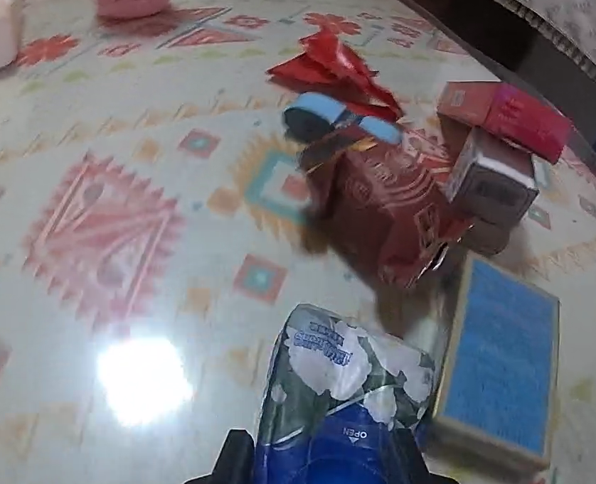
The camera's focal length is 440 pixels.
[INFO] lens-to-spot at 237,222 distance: 19.1 centimetres
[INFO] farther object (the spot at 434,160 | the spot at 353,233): the spot at 434,160
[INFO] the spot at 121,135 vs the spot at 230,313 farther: the spot at 121,135
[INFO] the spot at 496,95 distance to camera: 17.2 centimetres
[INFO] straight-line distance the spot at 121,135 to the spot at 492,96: 18.3 centimetres
